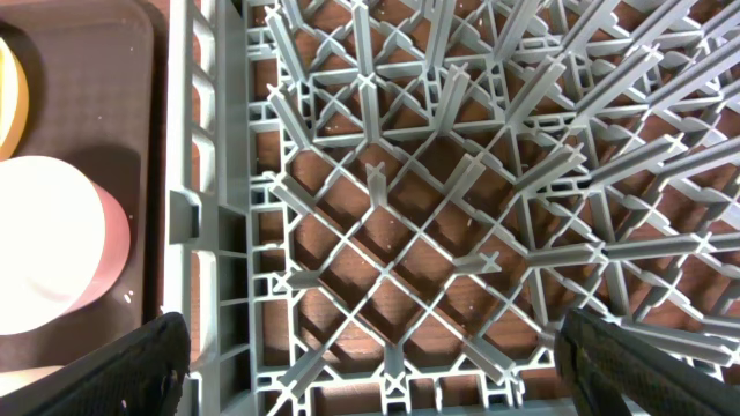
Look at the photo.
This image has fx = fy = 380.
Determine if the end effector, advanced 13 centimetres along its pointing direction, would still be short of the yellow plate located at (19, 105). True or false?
true
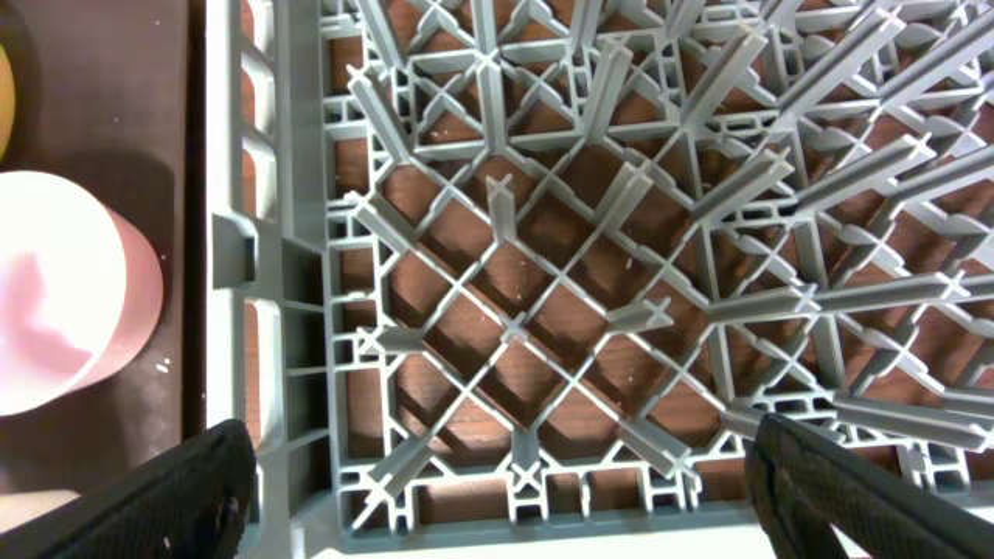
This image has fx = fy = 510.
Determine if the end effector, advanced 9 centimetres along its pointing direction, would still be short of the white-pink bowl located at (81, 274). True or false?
true
